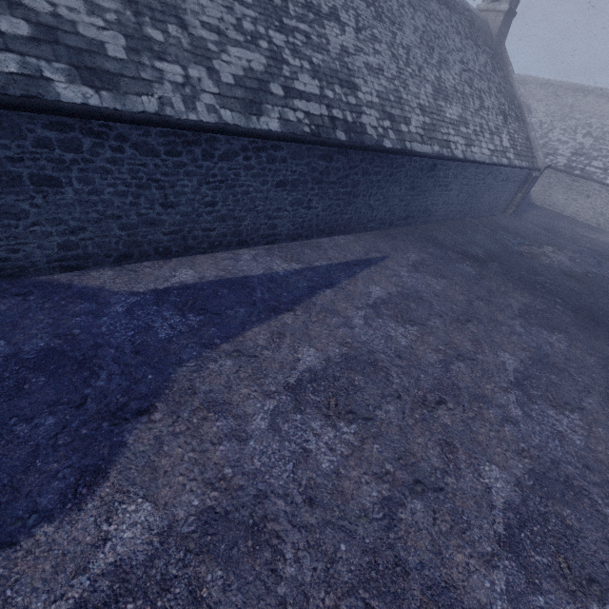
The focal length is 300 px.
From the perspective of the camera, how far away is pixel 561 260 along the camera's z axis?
46.5 ft

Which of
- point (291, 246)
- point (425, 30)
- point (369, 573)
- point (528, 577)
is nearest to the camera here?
point (369, 573)

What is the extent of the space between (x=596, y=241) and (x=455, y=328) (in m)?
19.6

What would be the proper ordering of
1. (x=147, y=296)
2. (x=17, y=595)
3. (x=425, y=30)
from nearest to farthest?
(x=17, y=595) → (x=147, y=296) → (x=425, y=30)

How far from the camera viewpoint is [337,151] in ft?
27.2

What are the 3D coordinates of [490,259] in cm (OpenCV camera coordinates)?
(735, -179, 1203)

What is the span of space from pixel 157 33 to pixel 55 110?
2577 mm

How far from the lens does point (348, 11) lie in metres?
9.41

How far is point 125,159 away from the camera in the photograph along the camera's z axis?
5406mm

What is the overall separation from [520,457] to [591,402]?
2943mm

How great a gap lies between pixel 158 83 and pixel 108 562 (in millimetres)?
6782

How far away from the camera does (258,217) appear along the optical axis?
793 cm

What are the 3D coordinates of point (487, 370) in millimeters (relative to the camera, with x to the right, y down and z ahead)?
(3833, 1384, 6371)

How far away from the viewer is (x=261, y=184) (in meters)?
7.41

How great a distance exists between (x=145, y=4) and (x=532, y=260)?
1526 centimetres

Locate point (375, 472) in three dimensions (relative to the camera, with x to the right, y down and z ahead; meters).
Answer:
(0.95, 2.25, 4.09)

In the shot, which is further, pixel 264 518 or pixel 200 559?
pixel 264 518

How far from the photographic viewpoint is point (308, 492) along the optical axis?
3701mm

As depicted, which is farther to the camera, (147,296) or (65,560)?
(147,296)

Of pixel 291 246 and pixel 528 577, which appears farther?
pixel 291 246

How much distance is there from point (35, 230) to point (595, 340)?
13367mm

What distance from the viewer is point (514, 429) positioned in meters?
5.24

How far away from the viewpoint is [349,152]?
860 cm
